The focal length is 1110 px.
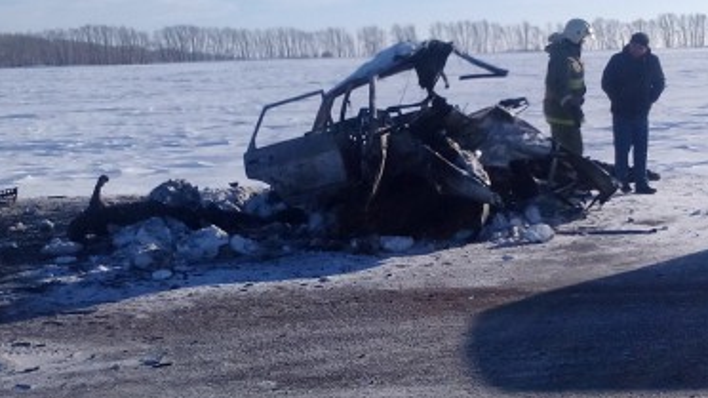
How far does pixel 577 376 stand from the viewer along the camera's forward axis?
6.48 meters

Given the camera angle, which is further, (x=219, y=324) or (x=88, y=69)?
(x=88, y=69)

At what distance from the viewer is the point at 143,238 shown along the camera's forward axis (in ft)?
35.9

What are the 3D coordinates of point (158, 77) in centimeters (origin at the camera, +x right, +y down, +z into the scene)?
(-1081, -676, 6167)

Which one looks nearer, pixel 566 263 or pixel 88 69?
pixel 566 263

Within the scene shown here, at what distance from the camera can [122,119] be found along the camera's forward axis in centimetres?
3259

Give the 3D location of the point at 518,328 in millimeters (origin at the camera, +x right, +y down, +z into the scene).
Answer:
(1146, 901, 7671)

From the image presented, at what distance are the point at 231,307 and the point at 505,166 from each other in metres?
4.17

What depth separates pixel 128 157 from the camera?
73.0 feet

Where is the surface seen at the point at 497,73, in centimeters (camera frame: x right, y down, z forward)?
(155, -136, 1192)

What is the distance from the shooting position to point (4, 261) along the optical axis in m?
11.2

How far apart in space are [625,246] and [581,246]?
409 millimetres

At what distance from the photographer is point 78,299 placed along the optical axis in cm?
931

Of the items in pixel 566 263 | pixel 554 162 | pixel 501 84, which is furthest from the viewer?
pixel 501 84

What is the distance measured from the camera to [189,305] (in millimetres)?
8931

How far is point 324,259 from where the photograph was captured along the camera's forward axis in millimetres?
10493

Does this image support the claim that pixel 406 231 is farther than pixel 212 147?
No

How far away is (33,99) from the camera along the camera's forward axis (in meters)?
43.6

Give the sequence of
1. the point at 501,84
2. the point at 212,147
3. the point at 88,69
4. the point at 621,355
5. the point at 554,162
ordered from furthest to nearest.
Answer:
1. the point at 88,69
2. the point at 501,84
3. the point at 212,147
4. the point at 554,162
5. the point at 621,355

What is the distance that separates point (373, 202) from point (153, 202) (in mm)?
2542

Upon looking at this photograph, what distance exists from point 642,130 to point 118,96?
110 ft

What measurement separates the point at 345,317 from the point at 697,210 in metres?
5.53

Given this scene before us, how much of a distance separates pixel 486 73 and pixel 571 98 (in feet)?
6.01
